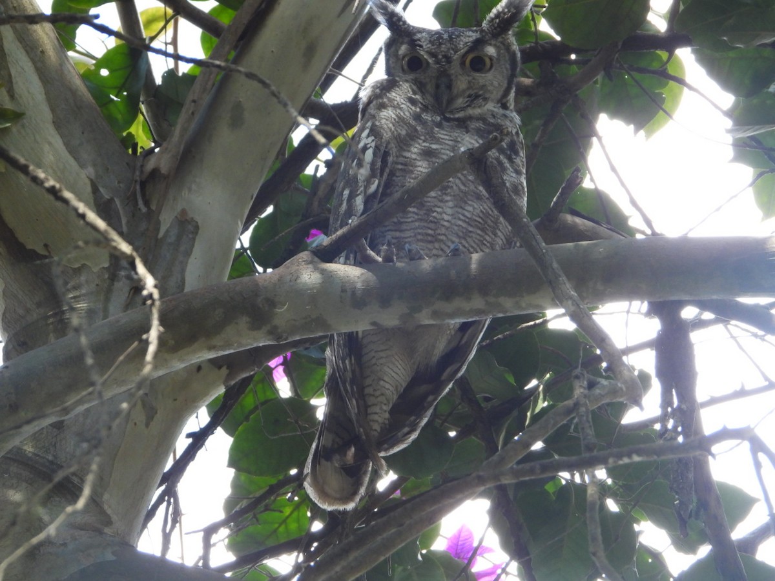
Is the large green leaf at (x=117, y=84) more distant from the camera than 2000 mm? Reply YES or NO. NO.
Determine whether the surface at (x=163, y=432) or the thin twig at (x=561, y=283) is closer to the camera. The thin twig at (x=561, y=283).
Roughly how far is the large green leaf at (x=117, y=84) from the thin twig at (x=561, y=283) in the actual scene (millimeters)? 613 mm.
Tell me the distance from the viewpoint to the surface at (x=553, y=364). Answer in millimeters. 1338 mm.
